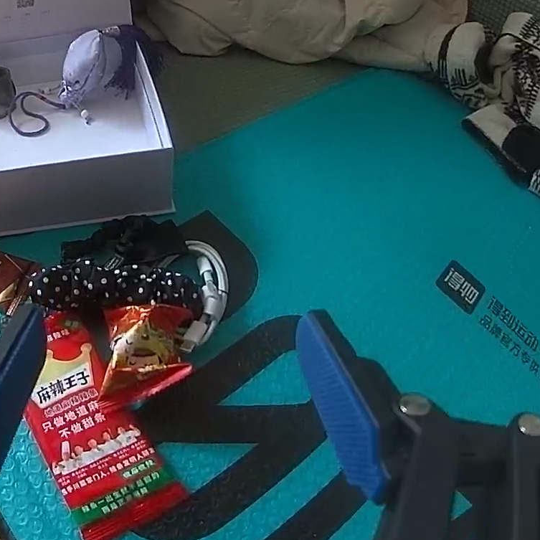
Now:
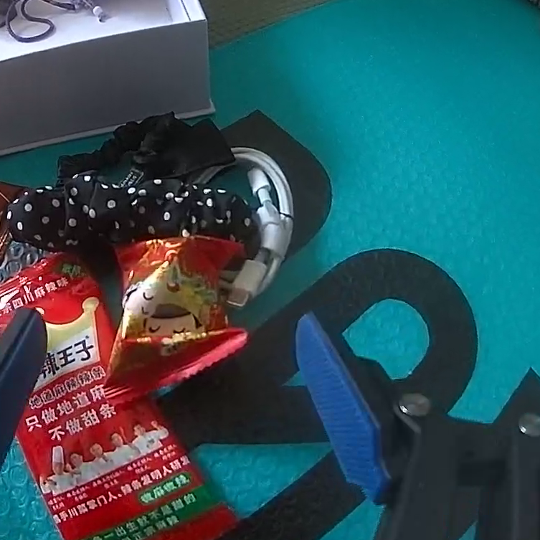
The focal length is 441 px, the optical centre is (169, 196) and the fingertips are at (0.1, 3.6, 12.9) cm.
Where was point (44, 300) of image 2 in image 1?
[53, 343]
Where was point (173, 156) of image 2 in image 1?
[144, 247]
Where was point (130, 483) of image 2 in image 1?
[115, 465]
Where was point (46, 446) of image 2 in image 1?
[57, 442]
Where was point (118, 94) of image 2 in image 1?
[104, 197]
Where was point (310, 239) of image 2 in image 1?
[239, 308]
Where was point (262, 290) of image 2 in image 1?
[204, 342]
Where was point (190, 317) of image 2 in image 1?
[155, 357]
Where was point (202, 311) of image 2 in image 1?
[163, 353]
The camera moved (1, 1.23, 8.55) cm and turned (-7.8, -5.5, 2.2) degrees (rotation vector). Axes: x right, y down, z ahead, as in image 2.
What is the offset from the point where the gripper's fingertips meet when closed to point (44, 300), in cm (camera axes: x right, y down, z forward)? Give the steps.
Same point in image 1: (53, 343)
Lens distortion: too large to triangulate
Depth by eye: about 17.8 cm
Right of the camera: about -5.3 cm
Down from the camera: about 4.4 cm
From the fingertips = (right, down, depth) - fingertips = (-5.3, 4.4, 17.8) - (0.1, 3.6, 12.9) = (-5.4, 0.8, 4.9) cm
Is that point where the fingertips would close? no
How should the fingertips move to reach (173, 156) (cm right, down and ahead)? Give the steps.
Same point in image 1: (144, 247)
Lens distortion: small
Without the rotation = (144, 247) rotated by (7.8, 5.5, -2.2) degrees = (187, 187)
Shift in y = 187 - 156 = 31 px
Pixels from centre = 187 - 196 = -9 px
Depth = (focal length * move down - pixels from centre * move ahead) / shift = (441 * 1.23 - (-9) * 8.55) / 31 = (542.43 - (-76.95)) / 31 = 619.38 / 31 = 20.0 cm
Right of the camera = (x - centre x) * depth / focal length = (173 - 169) * 20.0 / 441 = 0.2 cm
Down from the camera = (y - centre y) * depth / focal length = (156 - 196) * 20.0 / 441 = -1.8 cm
From the fingertips = (right, down, depth) - fingertips = (0.2, -1.8, 20.0) - (0.1, 3.6, 12.9) = (0.1, -5.4, 7.1) cm
Is that point where the fingertips would close? no
